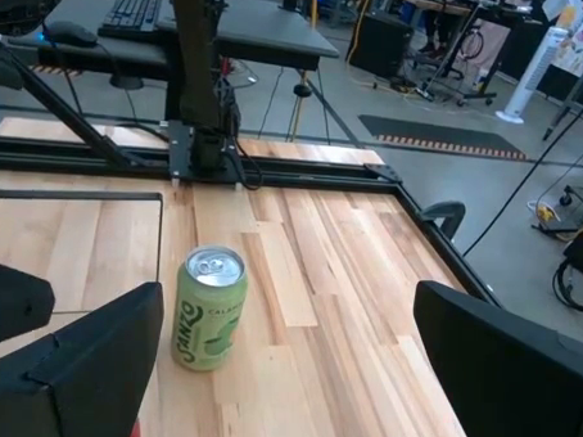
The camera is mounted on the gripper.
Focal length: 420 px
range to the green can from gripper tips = 259 mm
